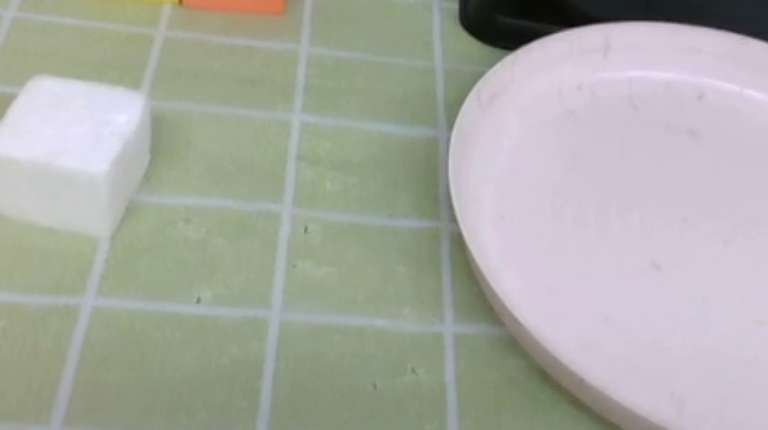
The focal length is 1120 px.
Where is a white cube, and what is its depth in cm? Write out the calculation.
Pixel: (67, 154)
Opposite edges: (52, 226), (83, 83)
Apparent size = √((83 − 52)² + (226 − 83)²) = 146 px
Physical size ≈ 4.2 cm
Distance from the camera = focal length × physical size ÷ apparent size = 1120 × 4.2 ÷ 146 = 32.2 cm
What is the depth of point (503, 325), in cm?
32.7
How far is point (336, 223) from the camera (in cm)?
34.5
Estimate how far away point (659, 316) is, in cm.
34.2
